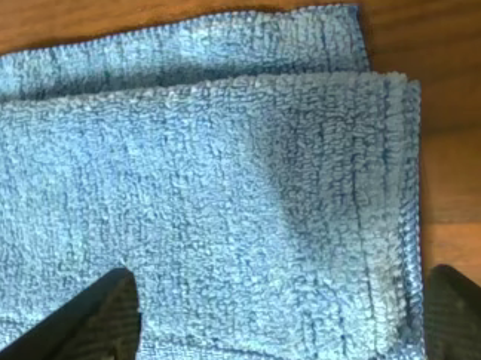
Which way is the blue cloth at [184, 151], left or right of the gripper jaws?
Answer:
left
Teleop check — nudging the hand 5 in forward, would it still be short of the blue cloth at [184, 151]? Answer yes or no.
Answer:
no
